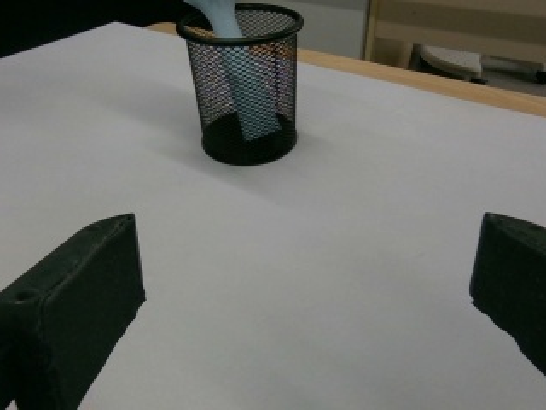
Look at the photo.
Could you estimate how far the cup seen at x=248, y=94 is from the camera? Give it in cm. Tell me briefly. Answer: About 26.0 cm.
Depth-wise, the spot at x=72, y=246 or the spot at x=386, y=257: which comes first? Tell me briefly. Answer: Going with the spot at x=72, y=246.
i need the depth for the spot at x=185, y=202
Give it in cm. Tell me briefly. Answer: Roughly 26.5 cm.
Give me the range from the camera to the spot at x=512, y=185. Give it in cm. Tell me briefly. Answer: Approximately 26.5 cm.
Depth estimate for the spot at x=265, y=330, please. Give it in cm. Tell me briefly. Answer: Depth: 18.8 cm.
